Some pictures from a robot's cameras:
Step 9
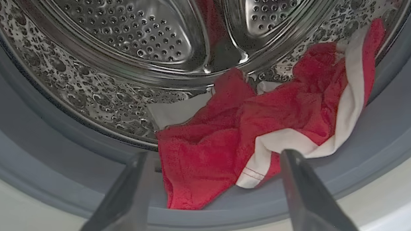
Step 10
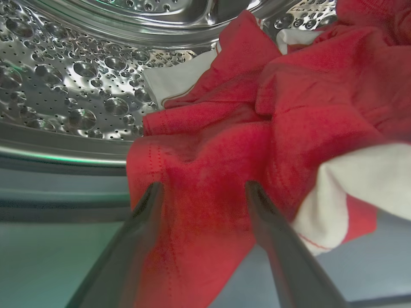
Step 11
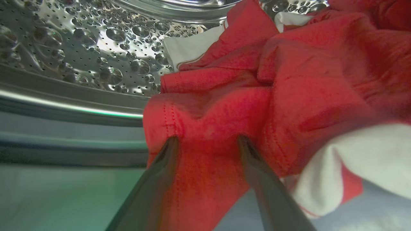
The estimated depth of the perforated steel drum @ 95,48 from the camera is 19.6 cm.
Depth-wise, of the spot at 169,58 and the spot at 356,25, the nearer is the spot at 356,25.
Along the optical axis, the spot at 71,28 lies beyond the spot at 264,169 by 11.0 cm.
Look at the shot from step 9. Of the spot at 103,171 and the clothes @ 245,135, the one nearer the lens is the spot at 103,171.
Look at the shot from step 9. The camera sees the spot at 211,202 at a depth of 24.9 cm.
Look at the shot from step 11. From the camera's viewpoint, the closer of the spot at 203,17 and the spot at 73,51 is the spot at 73,51.
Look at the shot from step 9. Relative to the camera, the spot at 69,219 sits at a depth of 22.0 cm.
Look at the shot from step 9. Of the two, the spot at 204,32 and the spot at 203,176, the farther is the spot at 204,32.
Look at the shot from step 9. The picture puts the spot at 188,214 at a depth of 23.8 cm.
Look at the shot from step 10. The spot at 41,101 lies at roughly 19.9 cm from the camera.
